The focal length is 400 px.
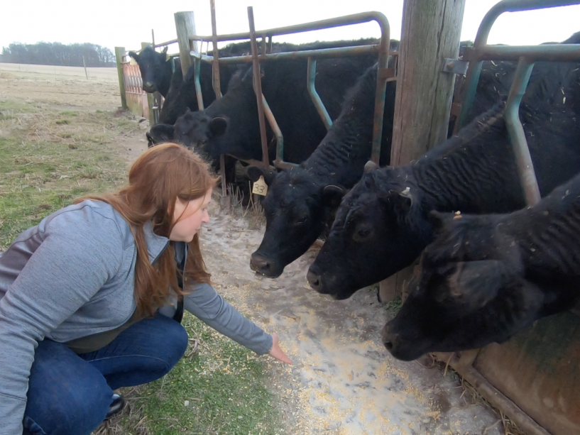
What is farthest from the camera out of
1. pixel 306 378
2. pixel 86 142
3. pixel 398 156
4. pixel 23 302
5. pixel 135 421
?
pixel 86 142

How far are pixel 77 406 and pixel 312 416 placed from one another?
1.34 m

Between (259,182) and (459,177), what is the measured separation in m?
2.06

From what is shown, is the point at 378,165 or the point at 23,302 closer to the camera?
the point at 23,302

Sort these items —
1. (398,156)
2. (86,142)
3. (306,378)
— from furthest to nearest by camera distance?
(86,142) → (398,156) → (306,378)

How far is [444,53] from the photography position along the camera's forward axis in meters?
2.84

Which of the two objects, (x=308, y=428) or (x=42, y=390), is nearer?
(x=42, y=390)

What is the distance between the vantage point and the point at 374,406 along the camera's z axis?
2526 millimetres

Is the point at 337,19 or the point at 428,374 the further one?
the point at 337,19

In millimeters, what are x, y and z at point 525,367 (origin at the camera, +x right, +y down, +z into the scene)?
(1311, 837, 2363)

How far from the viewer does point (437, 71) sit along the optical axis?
9.40 ft

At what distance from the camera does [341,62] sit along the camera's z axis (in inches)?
199

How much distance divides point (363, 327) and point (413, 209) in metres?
1.10

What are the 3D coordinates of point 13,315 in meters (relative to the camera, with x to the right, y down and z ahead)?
(-0.98, 0.35, 1.36)

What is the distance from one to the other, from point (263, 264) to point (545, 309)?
2.02 m

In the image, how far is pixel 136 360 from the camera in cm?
206

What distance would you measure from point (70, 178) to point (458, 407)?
236 inches

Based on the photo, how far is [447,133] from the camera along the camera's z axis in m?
3.23

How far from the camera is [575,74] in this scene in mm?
2983

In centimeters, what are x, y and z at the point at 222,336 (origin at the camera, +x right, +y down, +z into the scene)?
(-50, 87, 294)

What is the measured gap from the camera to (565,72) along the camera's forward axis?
9.87ft

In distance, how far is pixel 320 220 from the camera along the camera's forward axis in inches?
143

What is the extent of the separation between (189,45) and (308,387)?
6.66 m
